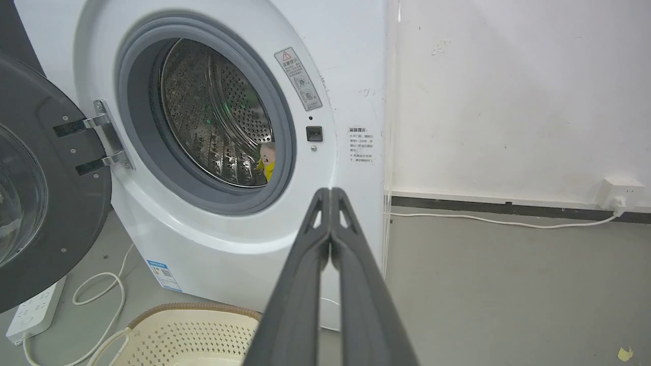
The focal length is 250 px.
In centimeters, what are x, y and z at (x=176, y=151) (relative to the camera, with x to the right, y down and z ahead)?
(-31.4, -6.2, 53.1)

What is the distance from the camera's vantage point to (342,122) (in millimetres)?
309

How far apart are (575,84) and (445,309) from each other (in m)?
0.672

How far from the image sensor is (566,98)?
0.640 metres

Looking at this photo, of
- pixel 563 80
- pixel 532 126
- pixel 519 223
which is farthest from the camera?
pixel 519 223

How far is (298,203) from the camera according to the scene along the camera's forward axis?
1.378 ft

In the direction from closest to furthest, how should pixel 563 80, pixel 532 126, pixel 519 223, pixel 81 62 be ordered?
pixel 81 62 → pixel 563 80 → pixel 532 126 → pixel 519 223

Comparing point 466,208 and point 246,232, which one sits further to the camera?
point 466,208

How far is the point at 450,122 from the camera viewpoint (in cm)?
76.0

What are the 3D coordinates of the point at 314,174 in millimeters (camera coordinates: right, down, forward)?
(-14, -8, 382)

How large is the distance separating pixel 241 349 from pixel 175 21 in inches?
23.86

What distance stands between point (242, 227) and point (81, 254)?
0.319 meters

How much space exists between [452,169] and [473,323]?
18.18 inches

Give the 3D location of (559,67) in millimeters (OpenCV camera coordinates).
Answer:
(610, -290, 614)

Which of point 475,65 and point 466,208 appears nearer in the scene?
point 475,65

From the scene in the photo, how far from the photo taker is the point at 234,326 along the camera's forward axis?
0.500 metres

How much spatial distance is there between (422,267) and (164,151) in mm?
709

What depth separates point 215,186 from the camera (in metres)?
0.549

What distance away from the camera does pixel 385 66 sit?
0.267m

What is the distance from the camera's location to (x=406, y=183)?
0.903 meters

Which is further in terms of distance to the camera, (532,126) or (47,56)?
(532,126)

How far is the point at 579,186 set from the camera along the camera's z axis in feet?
2.392

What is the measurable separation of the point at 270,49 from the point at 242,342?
551 millimetres
